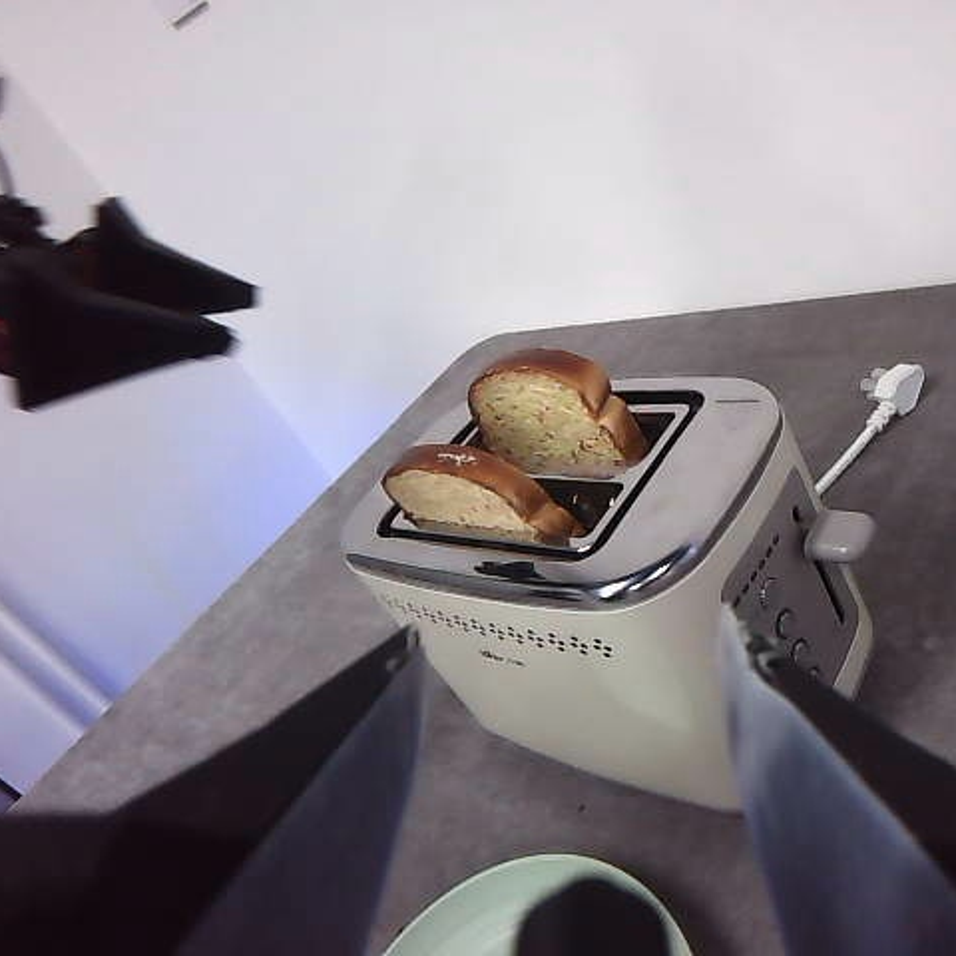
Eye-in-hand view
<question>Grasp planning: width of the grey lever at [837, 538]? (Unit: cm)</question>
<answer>about 3 cm</answer>
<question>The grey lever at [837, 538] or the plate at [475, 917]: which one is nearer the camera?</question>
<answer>the grey lever</answer>
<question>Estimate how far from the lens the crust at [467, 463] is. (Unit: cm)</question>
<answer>about 42 cm</answer>
